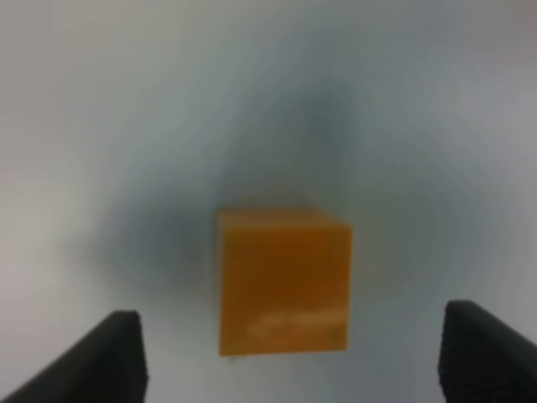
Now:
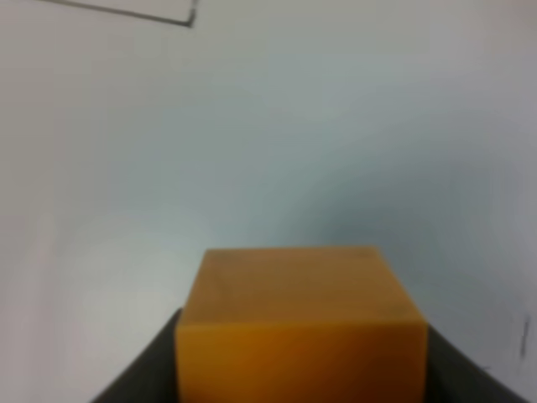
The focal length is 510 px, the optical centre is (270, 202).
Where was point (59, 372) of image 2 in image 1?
out of view
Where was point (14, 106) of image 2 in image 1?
out of view
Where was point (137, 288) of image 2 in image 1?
out of view
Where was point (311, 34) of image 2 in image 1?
out of view
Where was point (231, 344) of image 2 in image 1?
moved
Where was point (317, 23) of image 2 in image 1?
out of view
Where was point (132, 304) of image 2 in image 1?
out of view
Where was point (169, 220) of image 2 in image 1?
out of view
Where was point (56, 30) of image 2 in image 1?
out of view
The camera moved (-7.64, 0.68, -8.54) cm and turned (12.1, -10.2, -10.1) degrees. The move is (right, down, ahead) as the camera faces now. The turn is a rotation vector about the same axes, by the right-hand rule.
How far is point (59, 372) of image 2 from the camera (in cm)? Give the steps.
Match in image 1: out of view, so can't triangulate
Depth ≈ 26.6 cm
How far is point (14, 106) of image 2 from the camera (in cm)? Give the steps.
Match in image 1: out of view, so can't triangulate
Depth ≈ 27.5 cm
